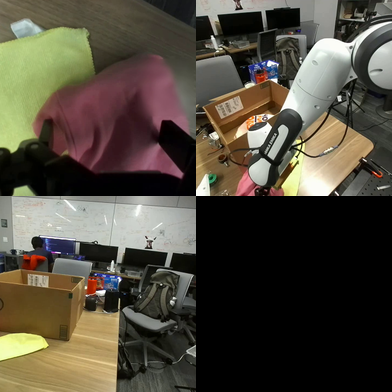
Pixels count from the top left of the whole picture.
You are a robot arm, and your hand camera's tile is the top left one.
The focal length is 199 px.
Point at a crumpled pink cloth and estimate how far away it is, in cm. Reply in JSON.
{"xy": [120, 109], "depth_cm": 16.3}
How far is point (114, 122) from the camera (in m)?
0.163
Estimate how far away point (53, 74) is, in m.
0.193
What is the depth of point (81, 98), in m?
0.156
